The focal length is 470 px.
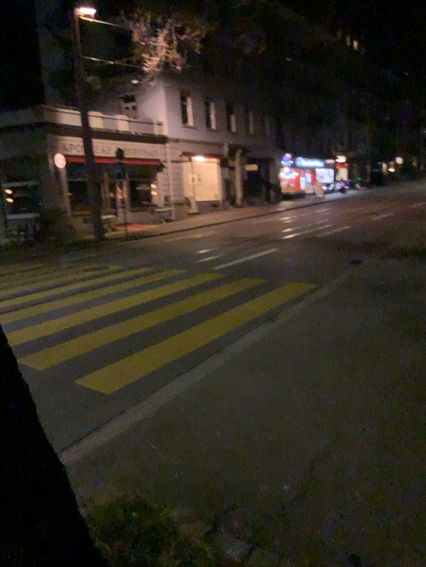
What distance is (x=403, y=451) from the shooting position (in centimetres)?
279

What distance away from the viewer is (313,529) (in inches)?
84.6

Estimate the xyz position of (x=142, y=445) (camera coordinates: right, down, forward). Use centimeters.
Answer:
(-45, 109, 308)

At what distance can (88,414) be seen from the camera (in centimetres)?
393

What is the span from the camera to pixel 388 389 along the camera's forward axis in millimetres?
3703

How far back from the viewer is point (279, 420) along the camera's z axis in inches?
133

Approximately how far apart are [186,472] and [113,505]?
25.7 inches

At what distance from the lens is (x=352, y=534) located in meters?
2.11

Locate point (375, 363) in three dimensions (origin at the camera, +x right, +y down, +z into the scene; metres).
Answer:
(1.48, 0.78, 4.31)

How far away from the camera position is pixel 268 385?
4074 millimetres

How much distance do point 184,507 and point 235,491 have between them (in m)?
0.30

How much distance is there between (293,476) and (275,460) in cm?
23

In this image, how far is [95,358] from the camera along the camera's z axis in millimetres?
4980

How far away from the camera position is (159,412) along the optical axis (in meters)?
3.76

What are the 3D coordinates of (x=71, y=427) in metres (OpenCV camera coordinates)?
(-1.10, 1.17, 3.70)
